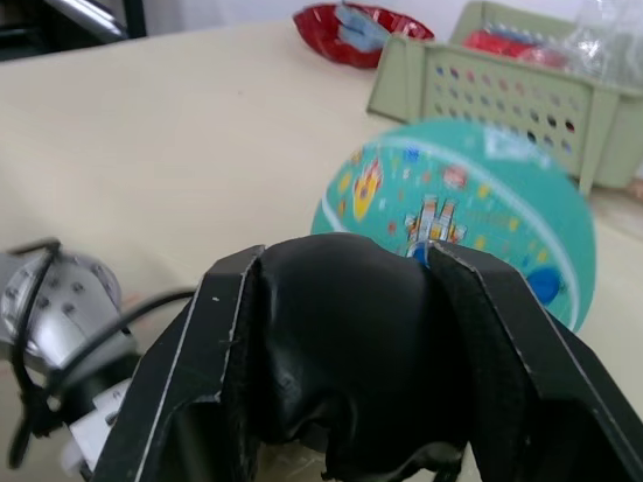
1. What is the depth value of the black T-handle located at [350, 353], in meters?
0.069m or so.
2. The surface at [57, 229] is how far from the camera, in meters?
Approximately 0.380m.
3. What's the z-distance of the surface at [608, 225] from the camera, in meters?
About 0.469m.
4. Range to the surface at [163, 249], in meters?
The surface at [163, 249] sits about 0.376m away.
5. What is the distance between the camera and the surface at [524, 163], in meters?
Maybe 0.244m.
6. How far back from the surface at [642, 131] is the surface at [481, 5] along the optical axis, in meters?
The surface at [481, 5] sits 0.227m further back.
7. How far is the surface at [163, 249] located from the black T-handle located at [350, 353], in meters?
It comes to 0.336m.
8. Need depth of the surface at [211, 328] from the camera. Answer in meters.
About 0.063m.
